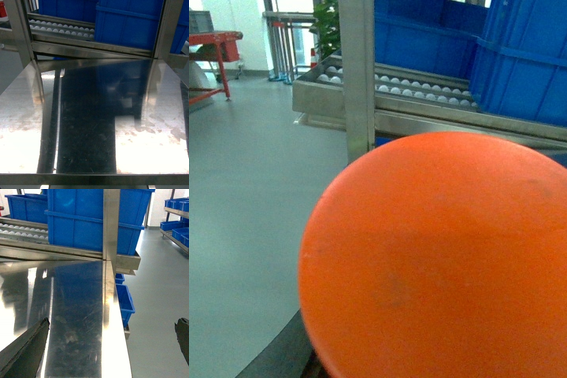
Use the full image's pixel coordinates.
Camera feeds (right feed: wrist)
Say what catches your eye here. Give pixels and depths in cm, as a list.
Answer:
- orange disc (471, 261): 6.4 cm

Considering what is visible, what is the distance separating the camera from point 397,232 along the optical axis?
68 mm

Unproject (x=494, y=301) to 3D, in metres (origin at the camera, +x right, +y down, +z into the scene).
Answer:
(0.023, 0.022, 0.060)

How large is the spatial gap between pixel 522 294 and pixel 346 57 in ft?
2.185

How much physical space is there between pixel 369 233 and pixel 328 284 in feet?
0.044

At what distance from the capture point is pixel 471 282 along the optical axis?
6.2 cm

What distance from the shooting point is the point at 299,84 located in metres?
0.734

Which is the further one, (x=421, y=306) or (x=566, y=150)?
(x=566, y=150)

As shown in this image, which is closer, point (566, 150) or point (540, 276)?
point (540, 276)

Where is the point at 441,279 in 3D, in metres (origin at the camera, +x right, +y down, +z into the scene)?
(0.013, 0.018, 0.063)

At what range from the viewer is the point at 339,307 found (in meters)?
0.063

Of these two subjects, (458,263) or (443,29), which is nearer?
(458,263)

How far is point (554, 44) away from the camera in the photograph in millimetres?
711

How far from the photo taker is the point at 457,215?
0.224 feet

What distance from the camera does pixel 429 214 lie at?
6.9 centimetres

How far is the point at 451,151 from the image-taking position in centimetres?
7.9

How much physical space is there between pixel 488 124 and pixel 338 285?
0.771m

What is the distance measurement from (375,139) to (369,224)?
725mm
